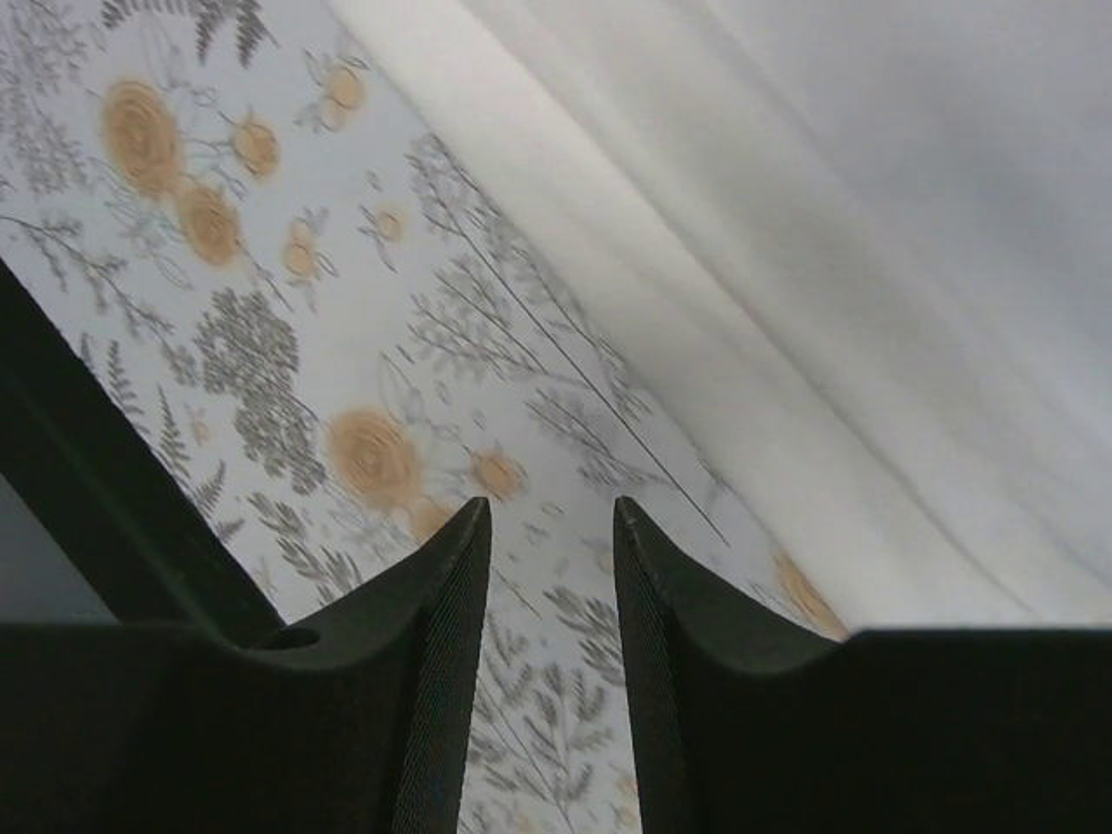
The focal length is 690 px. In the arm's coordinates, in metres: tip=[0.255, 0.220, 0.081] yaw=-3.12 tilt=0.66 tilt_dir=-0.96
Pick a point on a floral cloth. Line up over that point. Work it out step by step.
Floral cloth: pixel (325, 330)
Going straight down, the gripper lands at: (642, 419)
Error right in the picture: about -0.120 m
Error up in the picture: about 0.019 m
Picture right, in the arm's axes = (cos(yaw), sin(yaw)) = (cos(-3.12), sin(-3.12)) = (-1.000, -0.022)
Picture up, in the arm's axes = (-sin(yaw), cos(yaw)) = (0.022, -1.000)
Move = error right * picture right + error up * picture up = -0.120 * (-1.000, -0.022) + 0.019 * (0.022, -1.000) = (0.120, -0.016) m
Target = tip + move = (0.255, 0.220) + (0.120, -0.016) = (0.375, 0.204) m
Length of the move = sqrt(0.120^2 + (-0.016)^2) = 0.121 m
Lined up before moving (within 0.02 m)? 0.121 >= 0.02, so no
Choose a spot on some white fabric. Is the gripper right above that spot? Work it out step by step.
White fabric: pixel (827, 216)
Going straight down, the gripper lands at: (642, 419)
Error right in the picture: about 0.046 m
Error up in the picture: about 0.061 m
Picture right, in the arm's axes = (cos(yaw), sin(yaw)) = (cos(-3.12), sin(-3.12)) = (-1.000, -0.022)
Picture up, in the arm's axes = (-sin(yaw), cos(yaw)) = (0.022, -1.000)
Move = error right * picture right + error up * picture up = 0.046 * (-1.000, -0.022) + 0.061 * (0.022, -1.000) = (-0.045, -0.062) m
Target = tip + move = (0.255, 0.220) + (-0.045, -0.062) = (0.210, 0.158) m
Length of the move = sqrt((-0.045)^2 + (-0.062)^2) = 0.077 m
Lined up (within 0.02 m)? 0.077 >= 0.02, so no
